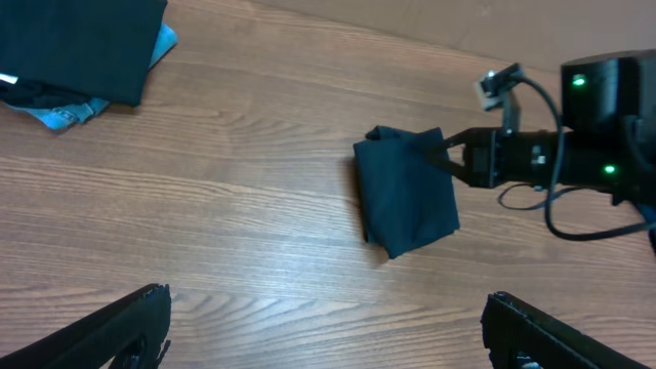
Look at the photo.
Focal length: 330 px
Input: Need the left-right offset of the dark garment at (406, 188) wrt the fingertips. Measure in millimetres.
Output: It comes to 120 mm right.
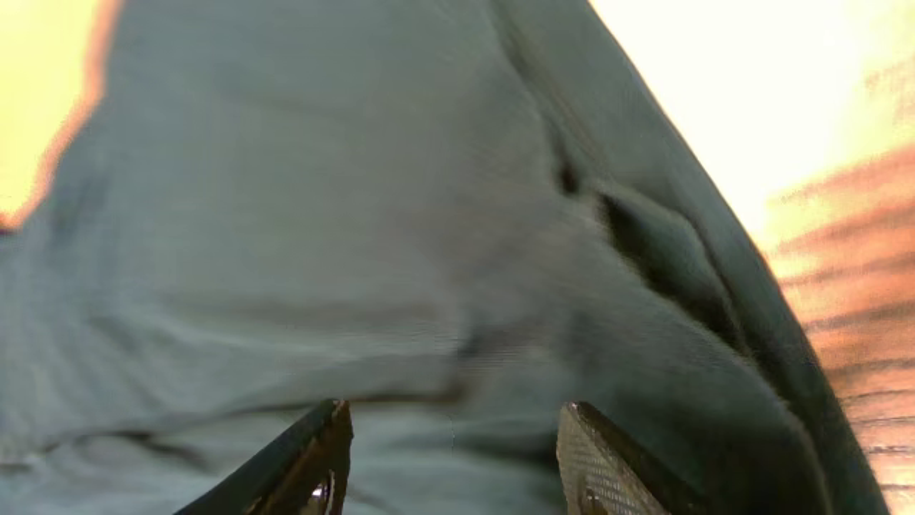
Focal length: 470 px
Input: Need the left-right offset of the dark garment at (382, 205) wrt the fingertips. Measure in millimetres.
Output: It comes to 23 mm left.
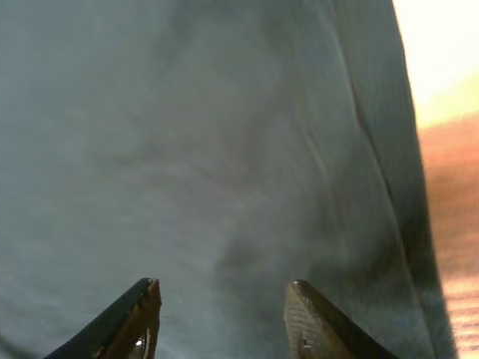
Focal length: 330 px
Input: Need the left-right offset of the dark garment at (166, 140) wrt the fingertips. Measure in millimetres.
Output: It comes to 25 mm left.
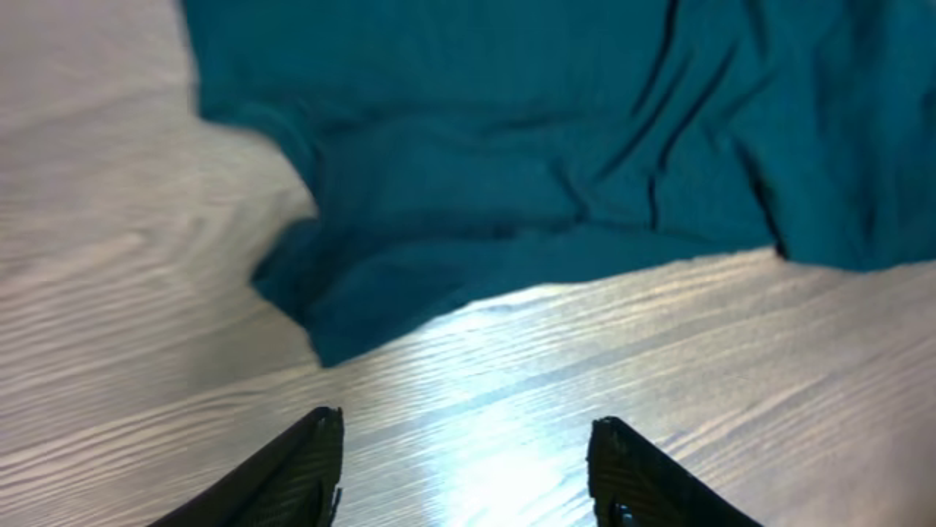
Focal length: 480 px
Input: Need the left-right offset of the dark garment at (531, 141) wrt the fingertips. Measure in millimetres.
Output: It comes to 47 mm right.
